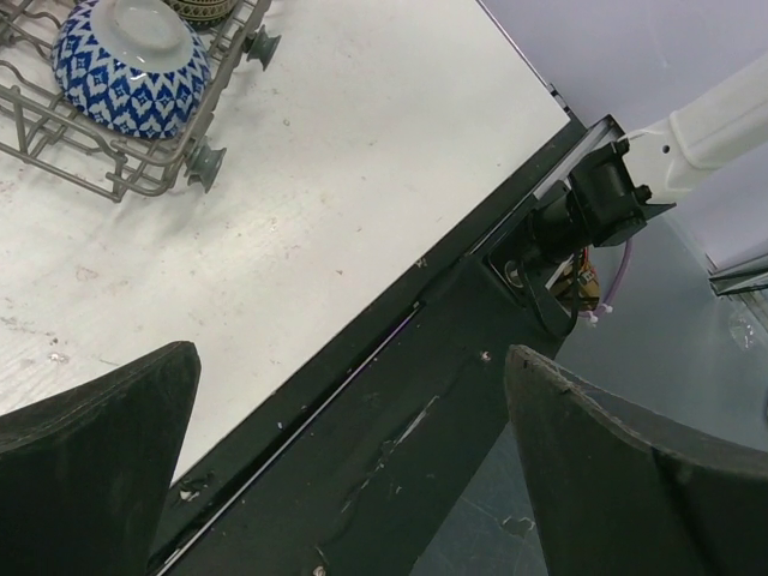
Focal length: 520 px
L/R offset from the gripper to the blue-white bowl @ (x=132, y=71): left: 6.4 in
gripper approach offset of the blue-white bowl: 10.4 in
